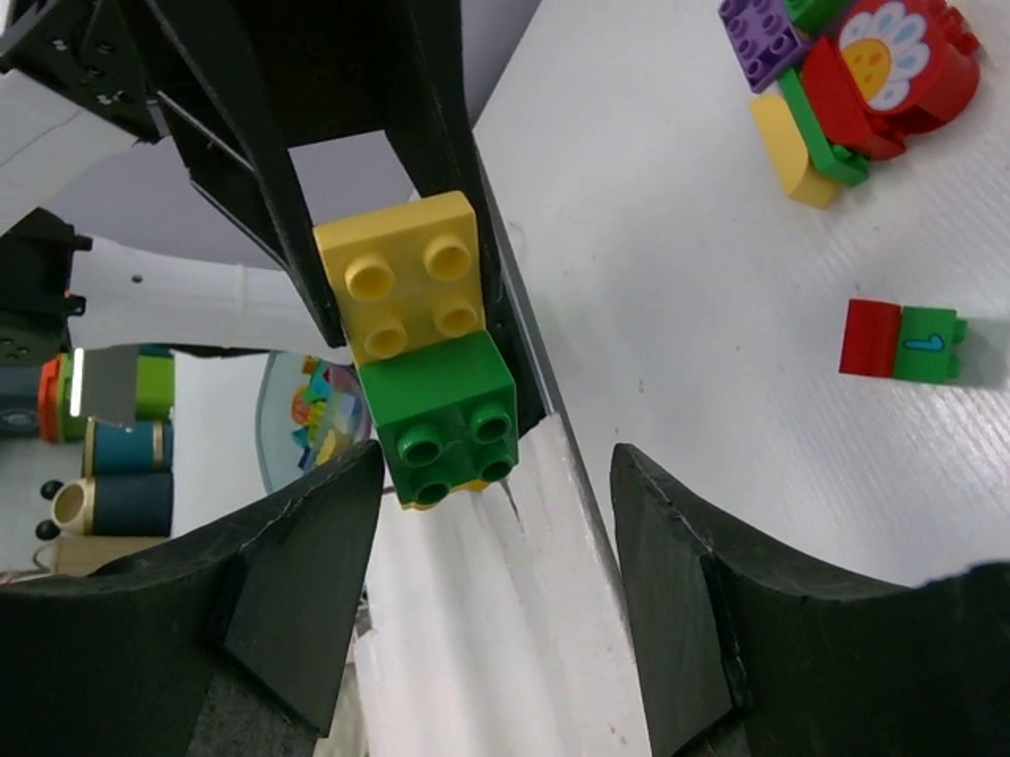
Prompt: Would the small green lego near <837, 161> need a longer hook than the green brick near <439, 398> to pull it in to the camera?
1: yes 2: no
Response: 1

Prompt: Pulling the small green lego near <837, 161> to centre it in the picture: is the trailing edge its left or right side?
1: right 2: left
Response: 1

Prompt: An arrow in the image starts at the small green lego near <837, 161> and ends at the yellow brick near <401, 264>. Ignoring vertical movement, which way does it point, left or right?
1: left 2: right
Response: 1

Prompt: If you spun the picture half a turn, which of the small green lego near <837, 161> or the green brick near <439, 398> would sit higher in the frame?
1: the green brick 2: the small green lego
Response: 1

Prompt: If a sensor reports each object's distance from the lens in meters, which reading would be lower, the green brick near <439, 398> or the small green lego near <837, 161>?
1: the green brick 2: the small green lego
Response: 1

